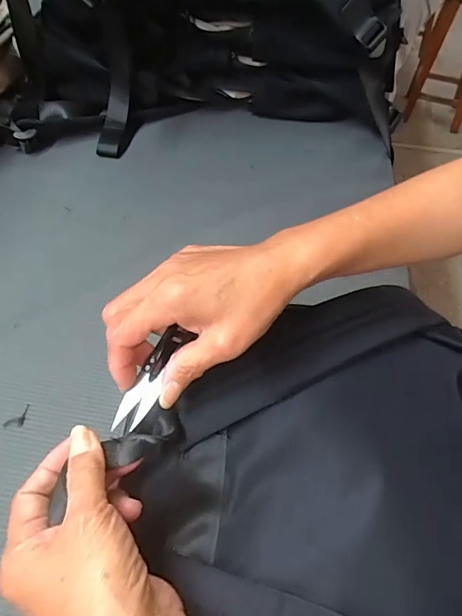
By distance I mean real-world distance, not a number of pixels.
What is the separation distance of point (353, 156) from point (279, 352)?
36.6cm

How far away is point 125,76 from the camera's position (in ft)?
1.74

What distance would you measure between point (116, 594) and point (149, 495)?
0.252ft

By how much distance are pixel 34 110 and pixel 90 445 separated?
1.607ft

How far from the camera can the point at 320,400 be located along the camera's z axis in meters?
0.29

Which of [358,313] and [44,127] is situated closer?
[358,313]

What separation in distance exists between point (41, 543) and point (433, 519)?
215mm

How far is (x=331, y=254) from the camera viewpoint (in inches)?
10.13

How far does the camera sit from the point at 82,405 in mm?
363

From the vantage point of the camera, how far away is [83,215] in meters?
0.48

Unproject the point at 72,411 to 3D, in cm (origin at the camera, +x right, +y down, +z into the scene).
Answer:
(-12.1, 7.6, 36.1)

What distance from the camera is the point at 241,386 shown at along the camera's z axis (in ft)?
0.96

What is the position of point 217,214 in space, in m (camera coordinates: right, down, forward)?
(-0.015, -0.111, 0.489)

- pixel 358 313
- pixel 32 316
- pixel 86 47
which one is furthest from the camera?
pixel 86 47

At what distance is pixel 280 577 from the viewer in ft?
0.88

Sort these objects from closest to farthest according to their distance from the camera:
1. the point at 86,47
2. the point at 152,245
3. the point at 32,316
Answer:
the point at 32,316, the point at 152,245, the point at 86,47

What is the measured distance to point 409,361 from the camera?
1.041ft

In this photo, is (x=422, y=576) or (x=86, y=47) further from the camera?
(x=86, y=47)

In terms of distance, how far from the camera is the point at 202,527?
28.8 centimetres

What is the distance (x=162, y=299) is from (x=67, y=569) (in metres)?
0.13

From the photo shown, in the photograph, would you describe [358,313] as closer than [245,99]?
Yes

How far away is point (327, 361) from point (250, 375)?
0.176 ft

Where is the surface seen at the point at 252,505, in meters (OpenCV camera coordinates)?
(0.014, 0.116, 0.286)
